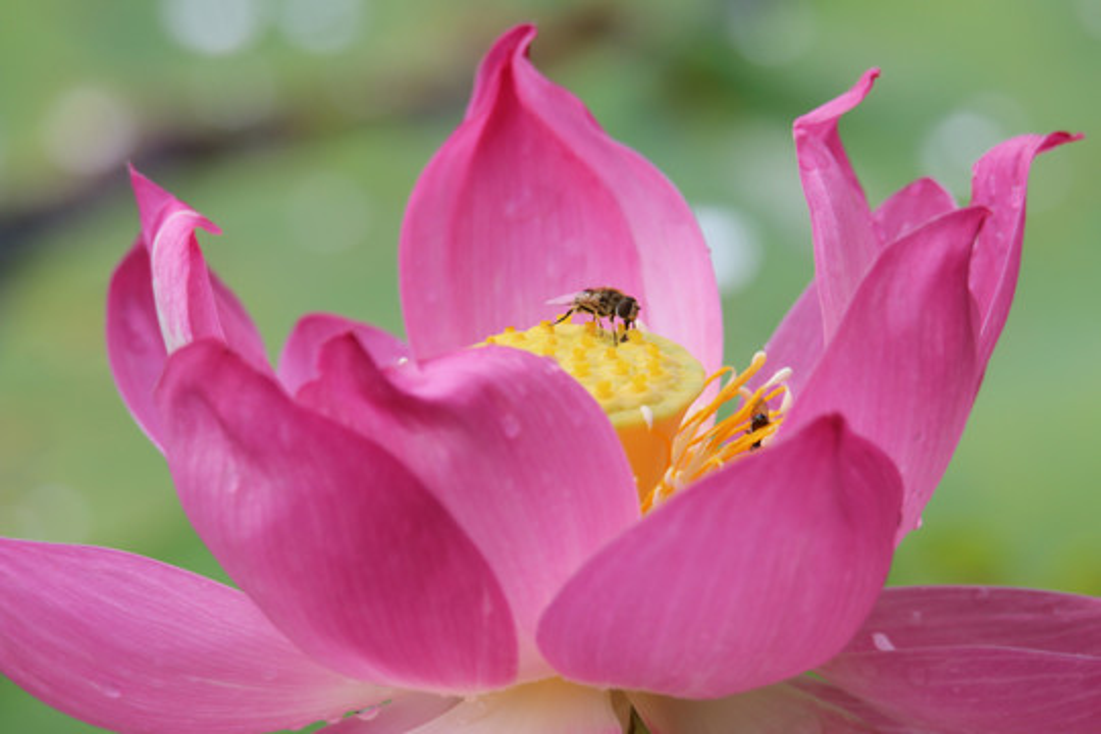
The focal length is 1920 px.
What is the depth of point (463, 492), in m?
0.205
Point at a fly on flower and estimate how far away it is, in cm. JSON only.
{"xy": [602, 306], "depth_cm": 25.4}
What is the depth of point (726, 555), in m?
0.197
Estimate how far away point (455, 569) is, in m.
0.204
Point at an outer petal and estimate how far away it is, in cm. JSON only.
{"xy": [735, 575], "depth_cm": 19.8}
